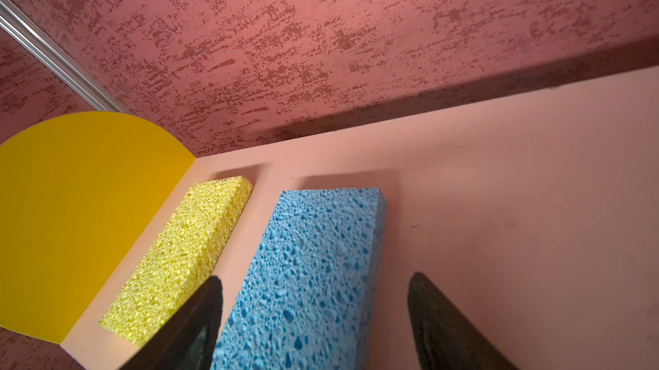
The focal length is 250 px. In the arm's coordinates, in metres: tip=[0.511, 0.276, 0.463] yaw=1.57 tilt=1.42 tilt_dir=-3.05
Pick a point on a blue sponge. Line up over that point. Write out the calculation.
Blue sponge: at (297, 325)
Spot straight below the gripper: (338, 317)
Offset right in the picture ~ -0.021 m
Offset up in the picture ~ 0.000 m
Picture right, in the arm's axes = (cos(yaw), sin(yaw)) = (cos(1.57), sin(1.57)) = (0.001, 1.000)
Picture up, in the arm's axes = (-sin(yaw), cos(yaw)) = (-1.000, 0.001)
Move = offset right * picture right + offset up * picture up = -0.021 * (0.001, 1.000) + 0.000 * (-1.000, 0.001) = (0.000, -0.021) m
New position = tip + move = (0.511, 0.276) + (0.000, -0.021) = (0.511, 0.255) m
Distance to move = sqrt(0.000**2 + (-0.021)**2) = 0.021 m
Lined up before moving (within 0.02 m)? 0.021 >= 0.02, so no
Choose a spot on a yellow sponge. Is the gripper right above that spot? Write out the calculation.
Yellow sponge: at (176, 265)
Spot straight below the gripper: (338, 317)
Offset right in the picture ~ -0.121 m
Offset up in the picture ~ 0.052 m
Picture right, in the arm's axes = (cos(yaw), sin(yaw)) = (cos(1.57), sin(1.57)) = (0.001, 1.000)
Picture up, in the arm's axes = (-sin(yaw), cos(yaw)) = (-1.000, 0.001)
Move = offset right * picture right + offset up * picture up = -0.121 * (0.001, 1.000) + 0.052 * (-1.000, 0.001) = (-0.052, -0.121) m
New position = tip + move = (0.511, 0.276) + (-0.052, -0.121) = (0.459, 0.155) m
Distance to move = sqrt((-0.052)**2 + (-0.121)**2) = 0.132 m
Lined up (within 0.02 m)? 0.132 >= 0.02, so no
